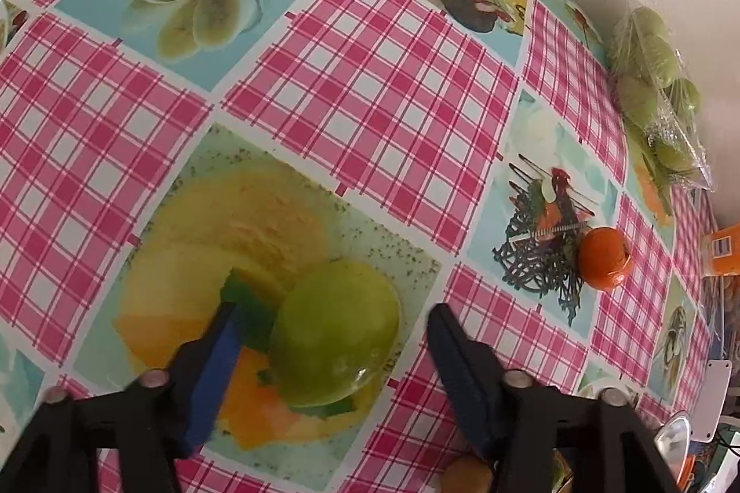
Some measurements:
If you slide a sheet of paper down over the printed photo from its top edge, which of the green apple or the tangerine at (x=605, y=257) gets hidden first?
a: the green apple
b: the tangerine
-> b
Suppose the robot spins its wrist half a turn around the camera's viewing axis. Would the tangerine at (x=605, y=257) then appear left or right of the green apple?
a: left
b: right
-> a
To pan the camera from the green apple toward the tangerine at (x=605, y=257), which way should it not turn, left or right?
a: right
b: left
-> b
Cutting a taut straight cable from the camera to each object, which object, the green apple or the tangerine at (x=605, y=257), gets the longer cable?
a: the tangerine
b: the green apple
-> a
